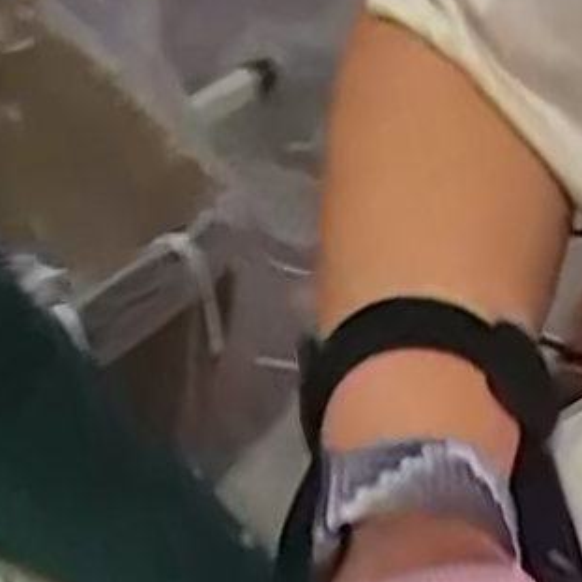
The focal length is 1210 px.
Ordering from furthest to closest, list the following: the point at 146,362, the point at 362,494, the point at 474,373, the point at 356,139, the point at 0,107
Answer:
the point at 0,107 > the point at 146,362 > the point at 356,139 > the point at 474,373 > the point at 362,494

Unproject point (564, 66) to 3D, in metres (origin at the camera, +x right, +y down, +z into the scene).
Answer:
(0.083, -0.069, 0.379)

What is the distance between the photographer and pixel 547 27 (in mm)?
374

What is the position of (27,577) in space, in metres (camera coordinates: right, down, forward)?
(-0.080, 0.087, 0.363)

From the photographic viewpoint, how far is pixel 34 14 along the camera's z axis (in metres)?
1.062

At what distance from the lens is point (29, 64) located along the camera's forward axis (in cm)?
103.7

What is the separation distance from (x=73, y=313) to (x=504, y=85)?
444mm

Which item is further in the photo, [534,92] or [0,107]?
[0,107]

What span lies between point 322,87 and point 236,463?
603mm

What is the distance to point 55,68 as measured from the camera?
105.8cm

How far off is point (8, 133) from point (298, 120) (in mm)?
587

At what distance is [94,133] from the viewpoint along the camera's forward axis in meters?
1.125

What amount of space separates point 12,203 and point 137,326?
332 mm

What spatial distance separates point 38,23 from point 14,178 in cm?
14.3

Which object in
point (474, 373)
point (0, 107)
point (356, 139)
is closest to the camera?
point (474, 373)

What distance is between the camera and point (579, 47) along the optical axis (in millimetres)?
369

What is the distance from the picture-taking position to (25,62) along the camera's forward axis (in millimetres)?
1036

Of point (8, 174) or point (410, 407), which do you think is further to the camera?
point (8, 174)

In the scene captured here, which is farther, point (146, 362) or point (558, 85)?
point (146, 362)

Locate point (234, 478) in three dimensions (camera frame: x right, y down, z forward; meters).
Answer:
(-0.057, 0.190, 1.223)

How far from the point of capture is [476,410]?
13.20 inches

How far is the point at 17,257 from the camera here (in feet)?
3.736

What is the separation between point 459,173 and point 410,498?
0.126m
